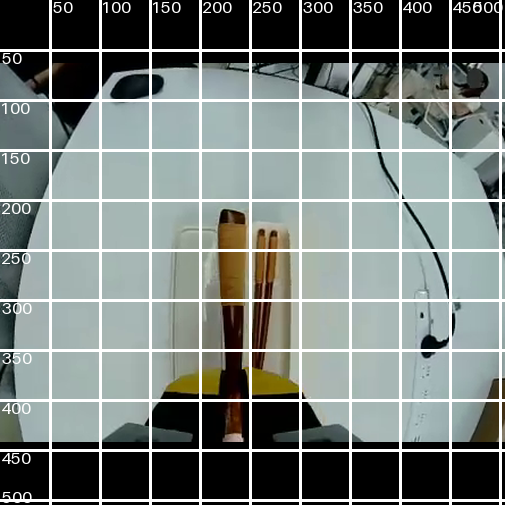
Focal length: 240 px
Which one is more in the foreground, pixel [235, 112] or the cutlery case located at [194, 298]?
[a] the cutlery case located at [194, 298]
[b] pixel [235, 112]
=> [a]
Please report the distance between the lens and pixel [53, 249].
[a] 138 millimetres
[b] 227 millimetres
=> [b]
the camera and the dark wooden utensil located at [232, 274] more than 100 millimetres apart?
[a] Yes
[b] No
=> [a]
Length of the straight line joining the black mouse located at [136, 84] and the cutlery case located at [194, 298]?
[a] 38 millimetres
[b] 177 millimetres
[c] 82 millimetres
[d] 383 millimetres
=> [d]
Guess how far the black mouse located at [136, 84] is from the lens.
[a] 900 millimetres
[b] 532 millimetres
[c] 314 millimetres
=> [c]
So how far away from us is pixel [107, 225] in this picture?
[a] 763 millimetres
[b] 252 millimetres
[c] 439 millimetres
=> [b]
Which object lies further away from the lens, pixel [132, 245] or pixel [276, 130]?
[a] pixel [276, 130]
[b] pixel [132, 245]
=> [a]
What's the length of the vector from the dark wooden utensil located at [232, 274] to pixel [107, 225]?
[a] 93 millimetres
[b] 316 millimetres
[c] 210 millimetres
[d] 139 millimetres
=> [c]
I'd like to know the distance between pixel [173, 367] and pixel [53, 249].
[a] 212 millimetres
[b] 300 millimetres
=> [a]
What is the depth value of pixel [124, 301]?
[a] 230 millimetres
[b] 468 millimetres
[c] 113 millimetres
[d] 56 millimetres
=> [a]
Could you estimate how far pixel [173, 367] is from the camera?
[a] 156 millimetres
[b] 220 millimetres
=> [b]
